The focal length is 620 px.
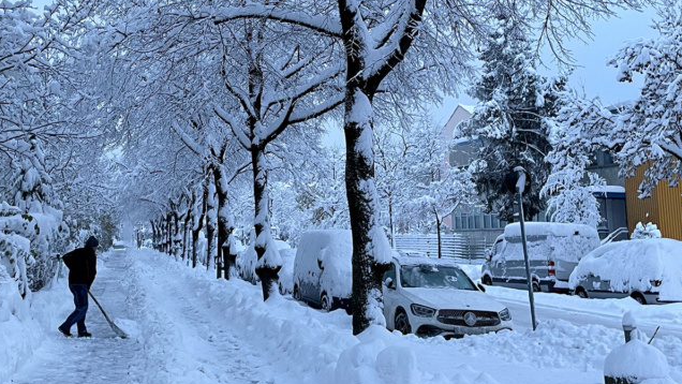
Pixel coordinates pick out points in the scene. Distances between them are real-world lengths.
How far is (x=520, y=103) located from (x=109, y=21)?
1188 inches

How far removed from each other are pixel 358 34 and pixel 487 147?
31.8m

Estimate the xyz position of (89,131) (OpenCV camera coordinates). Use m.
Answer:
(-5.77, -1.39, 13.77)

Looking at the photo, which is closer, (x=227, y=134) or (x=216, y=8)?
(x=216, y=8)

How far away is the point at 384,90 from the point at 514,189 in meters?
2.92

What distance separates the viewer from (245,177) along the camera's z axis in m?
30.2

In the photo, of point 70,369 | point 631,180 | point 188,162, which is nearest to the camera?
point 70,369

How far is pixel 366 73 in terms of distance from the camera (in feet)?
29.9

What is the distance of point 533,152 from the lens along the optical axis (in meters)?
40.2

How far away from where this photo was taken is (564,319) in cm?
1486

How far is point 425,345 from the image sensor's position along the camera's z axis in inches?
339

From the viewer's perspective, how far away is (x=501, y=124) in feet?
128

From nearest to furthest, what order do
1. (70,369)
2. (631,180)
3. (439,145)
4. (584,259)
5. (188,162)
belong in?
1. (70,369)
2. (584,259)
3. (188,162)
4. (631,180)
5. (439,145)

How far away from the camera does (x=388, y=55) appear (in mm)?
9030

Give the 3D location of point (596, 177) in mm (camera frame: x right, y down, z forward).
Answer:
(14206, -844, 36946)

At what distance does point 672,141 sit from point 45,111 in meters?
16.7

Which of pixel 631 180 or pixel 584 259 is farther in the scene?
pixel 631 180

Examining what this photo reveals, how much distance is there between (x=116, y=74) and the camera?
12.0 meters

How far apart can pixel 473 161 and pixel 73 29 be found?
103ft

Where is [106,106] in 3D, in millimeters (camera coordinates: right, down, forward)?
(-5439, -1978, 13960)

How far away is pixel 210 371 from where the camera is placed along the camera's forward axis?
7.77 m

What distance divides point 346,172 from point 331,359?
11.0ft

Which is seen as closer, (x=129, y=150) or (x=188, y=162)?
(x=129, y=150)
